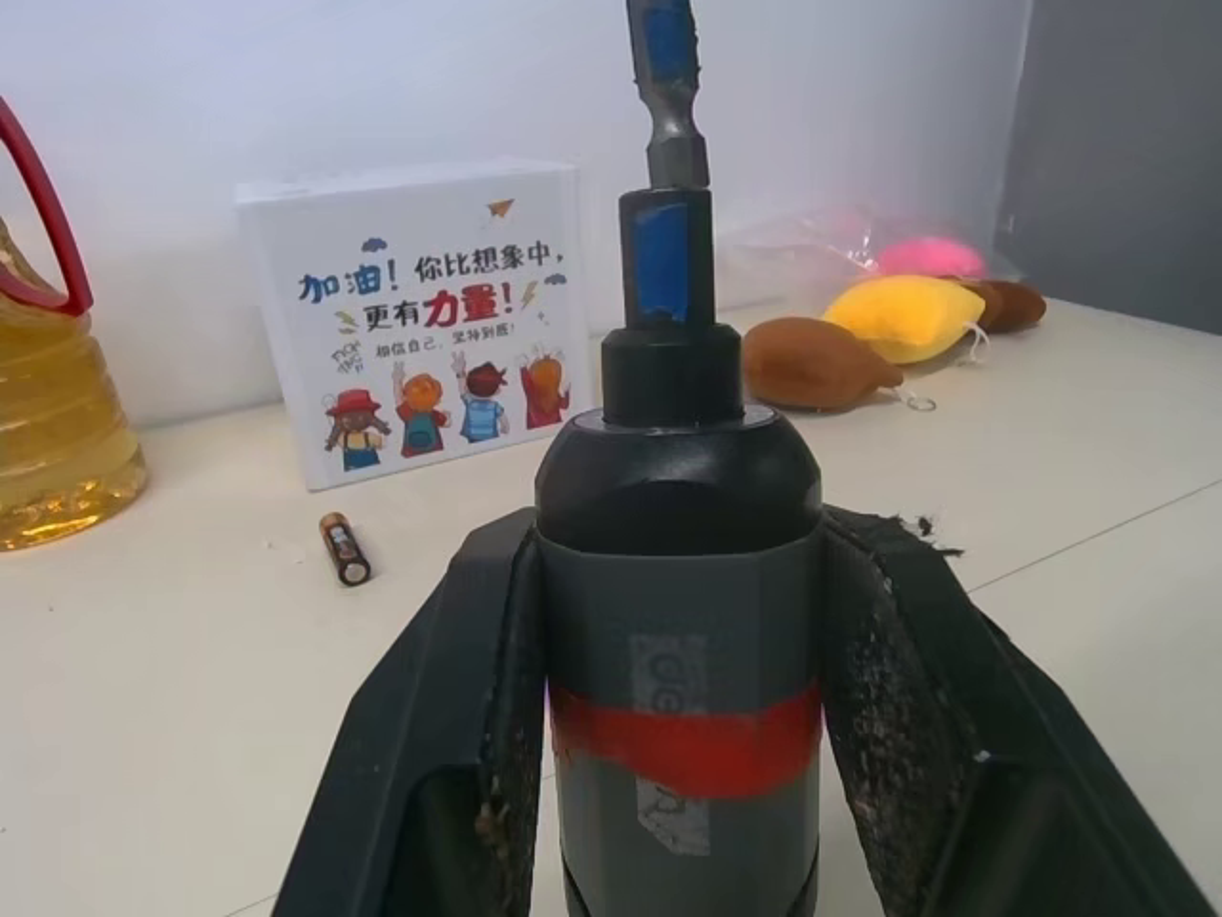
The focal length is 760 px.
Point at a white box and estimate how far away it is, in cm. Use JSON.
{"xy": [405, 276], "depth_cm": 37.7}
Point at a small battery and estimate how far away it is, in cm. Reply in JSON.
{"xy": [354, 572], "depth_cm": 32.0}
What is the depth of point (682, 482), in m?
0.08
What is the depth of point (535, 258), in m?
0.40
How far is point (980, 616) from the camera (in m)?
0.07
